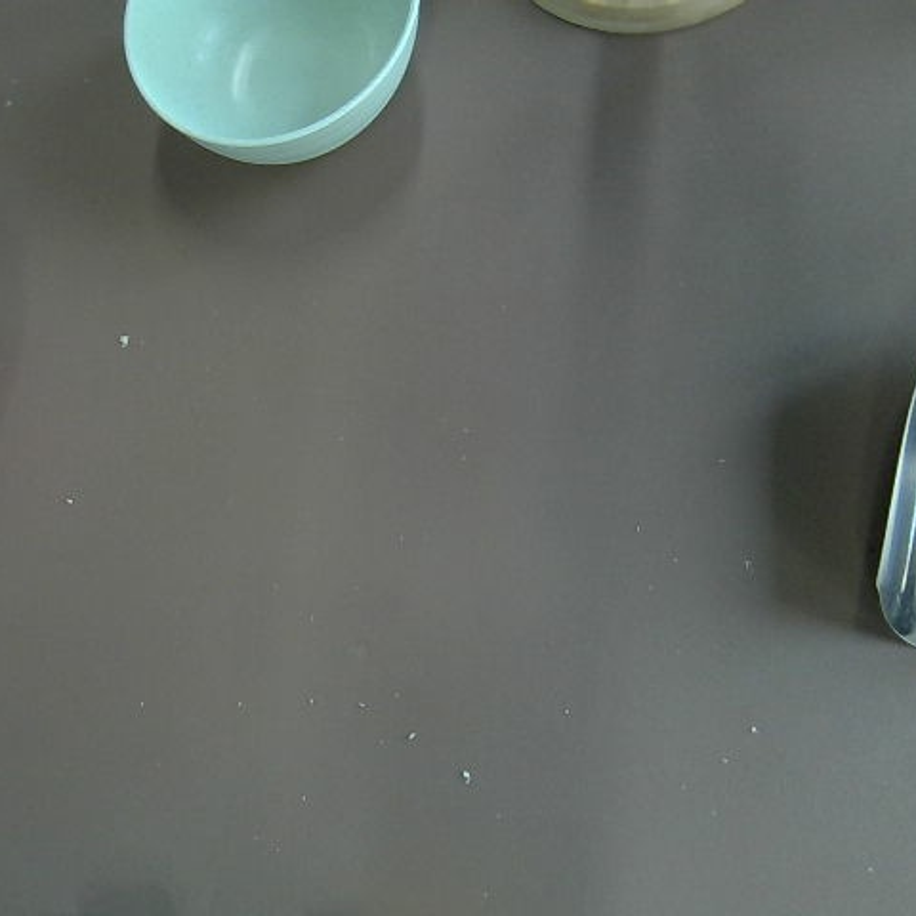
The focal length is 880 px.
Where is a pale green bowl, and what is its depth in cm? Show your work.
Position in the image: (271, 81)
Edge pixels: (134, 82), (399, 82)
Size in pixels = 399 − 134 = 265 px
Real size ≈ 11.7 cm
Distance from the camera = focal length × real size ÷ size in pixels = 880 × 11.7 ÷ 265 = 38.9 cm
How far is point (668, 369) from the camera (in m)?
0.37
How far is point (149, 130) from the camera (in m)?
0.45
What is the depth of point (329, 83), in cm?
42.2
